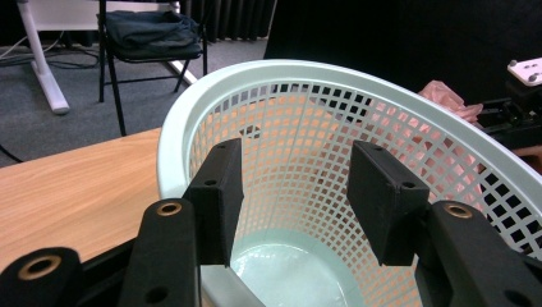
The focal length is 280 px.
Question: The point at [523, 193] and the point at [488, 131]: which of them is farther from the lens?
A) the point at [523, 193]
B) the point at [488, 131]
Answer: B

Question: How far is the point at [482, 47] from the point at [523, 193]?
A) 210.9 cm
B) 117.1 cm
Answer: B

Question: Let me know the depth of the point at [421, 54].
A) 118.6 cm
B) 65.0 cm
Answer: A

